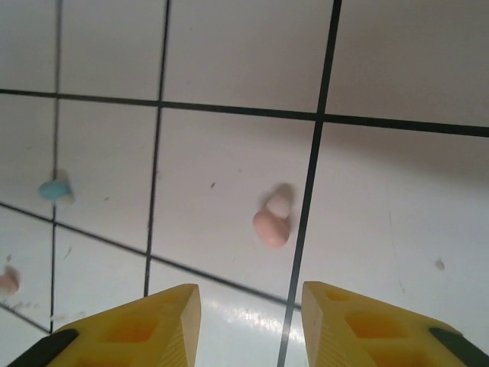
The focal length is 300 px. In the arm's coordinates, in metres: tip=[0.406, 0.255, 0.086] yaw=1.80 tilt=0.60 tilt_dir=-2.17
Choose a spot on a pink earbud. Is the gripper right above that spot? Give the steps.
Pink earbud: pixel (271, 225)
Going straight down, the gripper lands at: (307, 247)
Offset right in the image ~ -0.014 m
Offset up in the image ~ 0.014 m
Image right, in the arm's axes = (cos(yaw), sin(yaw)) = (cos(1.80), sin(1.80)) = (-0.227, 0.974)
Image up, in the arm's axes = (-sin(yaw), cos(yaw)) = (-0.974, -0.227)
Move = offset right * image right + offset up * image up = -0.014 * (-0.227, 0.974) + 0.014 * (-0.974, -0.227) = (-0.010, -0.017) m
Target = tip + move = (0.406, 0.255) + (-0.010, -0.017) = (0.396, 0.238) m
Distance to move = sqrt((-0.010)**2 + (-0.017)**2) = 0.01972 m
Lined up (within 0.02 m)? 0.01972 < 0.02, so yes
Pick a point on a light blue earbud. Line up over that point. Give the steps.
Light blue earbud: pixel (53, 189)
Going straight down, the gripper lands at: (307, 247)
Offset right in the image ~ -0.186 m
Offset up in the image ~ 0.031 m
Image right, in the arm's axes = (cos(yaw), sin(yaw)) = (cos(1.80), sin(1.80)) = (-0.227, 0.974)
Image up, in the arm's axes = (-sin(yaw), cos(yaw)) = (-0.974, -0.227)
Move = offset right * image right + offset up * image up = -0.186 * (-0.227, 0.974) + 0.031 * (-0.974, -0.227) = (0.012, -0.188) m
Target = tip + move = (0.406, 0.255) + (0.012, -0.188) = (0.418, 0.067) m
Distance to move = sqrt(0.012**2 + (-0.188)**2) = 0.188 m
Lined up before moving (within 0.02 m)? 0.188 >= 0.02, so no
